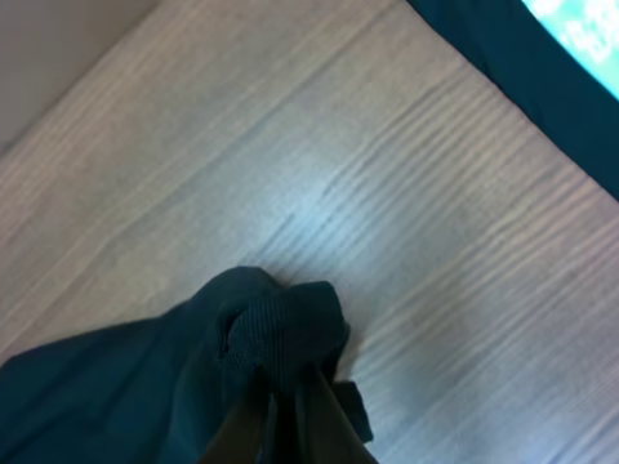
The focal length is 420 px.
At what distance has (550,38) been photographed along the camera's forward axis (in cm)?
35.7

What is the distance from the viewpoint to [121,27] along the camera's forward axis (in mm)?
404

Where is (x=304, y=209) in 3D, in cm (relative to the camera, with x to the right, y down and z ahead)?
(-0.4, -2.0, 37.6)

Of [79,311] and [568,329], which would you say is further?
[79,311]

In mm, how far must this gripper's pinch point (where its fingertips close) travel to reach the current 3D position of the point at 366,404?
288

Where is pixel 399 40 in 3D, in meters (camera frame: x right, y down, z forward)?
(0.080, -0.172, 0.379)

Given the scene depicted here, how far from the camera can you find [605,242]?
1.133 feet

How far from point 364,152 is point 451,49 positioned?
4.66 inches

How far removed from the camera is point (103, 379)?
37.5 cm

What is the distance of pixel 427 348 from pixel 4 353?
406 millimetres

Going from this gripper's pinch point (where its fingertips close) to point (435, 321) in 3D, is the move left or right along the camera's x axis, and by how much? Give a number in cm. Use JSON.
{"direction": "right", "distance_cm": 11.0}

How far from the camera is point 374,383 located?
356mm

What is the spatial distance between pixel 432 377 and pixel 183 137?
31.0 centimetres

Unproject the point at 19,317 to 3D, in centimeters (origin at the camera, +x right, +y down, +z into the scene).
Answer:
(-29.0, 8.6, 40.0)

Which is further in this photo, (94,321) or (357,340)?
(94,321)

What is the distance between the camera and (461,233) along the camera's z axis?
359 millimetres

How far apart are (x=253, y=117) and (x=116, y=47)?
168mm

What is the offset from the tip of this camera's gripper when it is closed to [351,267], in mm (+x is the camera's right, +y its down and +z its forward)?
(42, -4, 272)

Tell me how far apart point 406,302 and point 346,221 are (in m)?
0.086

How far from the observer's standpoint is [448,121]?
0.368 meters

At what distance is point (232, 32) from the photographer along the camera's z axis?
40.0cm

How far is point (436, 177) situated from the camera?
0.365 m

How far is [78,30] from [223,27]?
13.4 cm

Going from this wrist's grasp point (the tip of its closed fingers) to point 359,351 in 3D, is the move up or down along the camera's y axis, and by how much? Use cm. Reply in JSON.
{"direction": "down", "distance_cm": 6.7}
